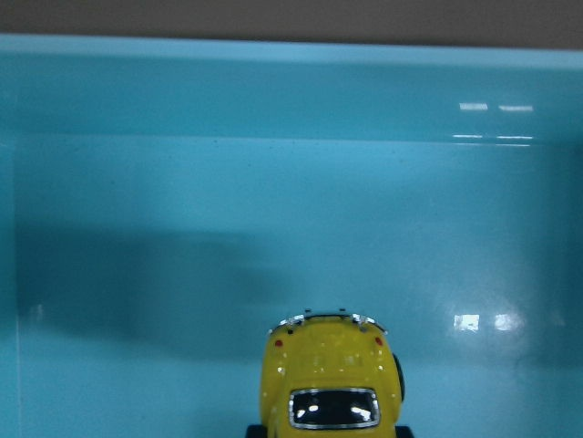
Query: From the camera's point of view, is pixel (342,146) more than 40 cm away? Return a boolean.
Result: False
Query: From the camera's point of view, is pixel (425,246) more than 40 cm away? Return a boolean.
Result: False
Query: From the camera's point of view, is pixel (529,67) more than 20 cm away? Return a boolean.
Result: False
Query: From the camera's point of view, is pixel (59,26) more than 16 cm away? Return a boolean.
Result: True
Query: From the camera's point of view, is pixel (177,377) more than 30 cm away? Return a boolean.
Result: False
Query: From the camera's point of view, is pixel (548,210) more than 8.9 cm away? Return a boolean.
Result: True
